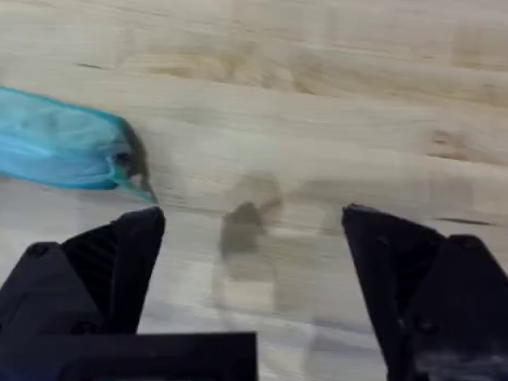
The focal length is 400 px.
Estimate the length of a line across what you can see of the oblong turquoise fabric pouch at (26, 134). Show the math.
True size ≈ 8.2 cm
Endpoints: (17, 176), (36, 95)
Size in pixels = √((36 - 17)² + (176 - 95)²) = 83 px
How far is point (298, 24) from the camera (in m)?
0.40
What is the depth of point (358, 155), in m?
0.39
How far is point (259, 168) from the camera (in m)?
0.40
